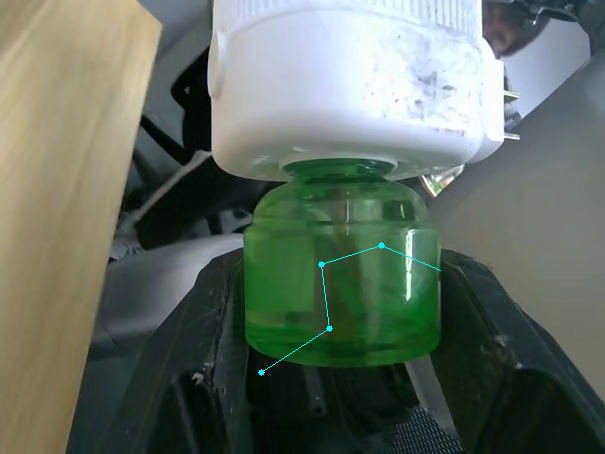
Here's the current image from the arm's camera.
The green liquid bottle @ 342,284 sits 7.0 cm from the camera.
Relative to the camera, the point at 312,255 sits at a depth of 7.0 cm.
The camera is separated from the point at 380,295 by 7.0 cm.
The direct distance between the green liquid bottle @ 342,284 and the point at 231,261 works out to 2.5 cm.
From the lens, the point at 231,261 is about 8.0 cm away.
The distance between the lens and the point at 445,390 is 7.7 cm.
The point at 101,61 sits 35.8 cm from the camera.
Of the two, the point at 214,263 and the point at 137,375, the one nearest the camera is the point at 137,375.
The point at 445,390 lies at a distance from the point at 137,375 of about 6.0 cm.
